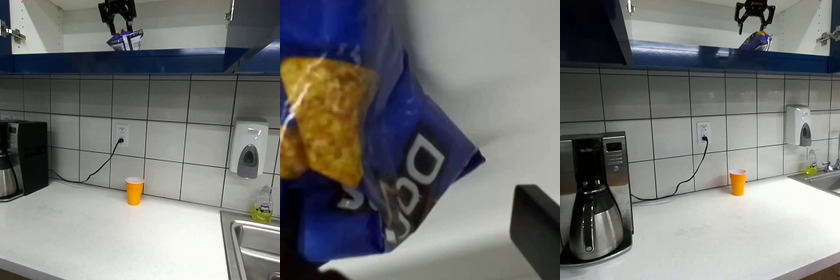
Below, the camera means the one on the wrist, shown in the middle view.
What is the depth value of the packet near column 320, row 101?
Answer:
That's 13.1 centimeters.
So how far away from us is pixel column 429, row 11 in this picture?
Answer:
I'd estimate 18.9 centimeters.
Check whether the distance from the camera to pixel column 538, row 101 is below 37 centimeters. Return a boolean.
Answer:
True
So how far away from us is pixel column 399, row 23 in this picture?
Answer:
Pixel column 399, row 23 sits about 18.9 centimeters away.
